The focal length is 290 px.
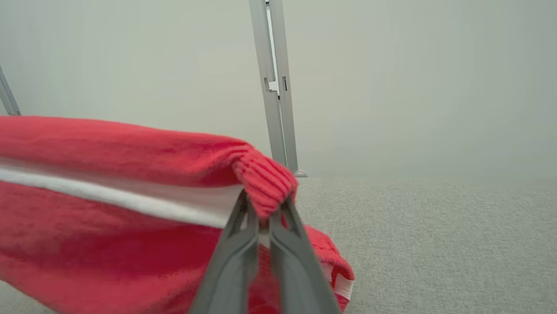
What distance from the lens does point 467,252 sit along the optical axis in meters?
0.31

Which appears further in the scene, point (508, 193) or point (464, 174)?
point (464, 174)

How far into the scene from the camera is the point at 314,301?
0.06m

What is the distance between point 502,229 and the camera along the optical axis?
0.33m

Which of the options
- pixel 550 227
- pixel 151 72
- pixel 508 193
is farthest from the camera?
pixel 151 72

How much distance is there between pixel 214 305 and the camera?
0.06m

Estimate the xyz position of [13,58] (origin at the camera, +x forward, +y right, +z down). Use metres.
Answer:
(0.950, -0.932, -0.351)

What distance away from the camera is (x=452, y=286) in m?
0.27

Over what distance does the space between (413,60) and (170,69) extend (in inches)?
24.32

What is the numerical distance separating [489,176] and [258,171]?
0.80 meters

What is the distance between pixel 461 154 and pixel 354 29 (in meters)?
0.38

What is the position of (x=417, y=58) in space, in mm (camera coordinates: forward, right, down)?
(665, 299, -212)

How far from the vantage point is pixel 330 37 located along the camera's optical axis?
2.275 feet

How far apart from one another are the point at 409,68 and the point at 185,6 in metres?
0.56

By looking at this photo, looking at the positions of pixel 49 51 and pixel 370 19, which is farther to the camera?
pixel 49 51

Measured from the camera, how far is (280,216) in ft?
0.28

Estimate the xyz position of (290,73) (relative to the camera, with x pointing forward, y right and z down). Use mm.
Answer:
(749, 29, -208)

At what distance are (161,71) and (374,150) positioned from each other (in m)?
0.63

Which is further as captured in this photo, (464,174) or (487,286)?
(464,174)

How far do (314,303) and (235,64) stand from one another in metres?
0.77

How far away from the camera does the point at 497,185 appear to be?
1.406 ft

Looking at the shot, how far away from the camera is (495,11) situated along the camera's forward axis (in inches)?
23.63

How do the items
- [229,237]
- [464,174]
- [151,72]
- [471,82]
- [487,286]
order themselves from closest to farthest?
[229,237] → [487,286] → [471,82] → [464,174] → [151,72]
